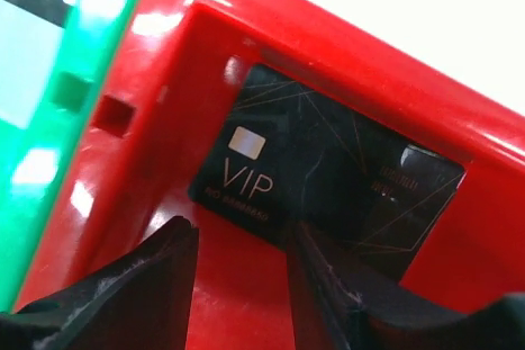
Is the gripper going to be short of the black card marked VIP at (289, 151) even after moving 0.29 in in the direction it points? True or false? true
State whether the black card marked VIP at (289, 151) appears left or right of the gripper. right
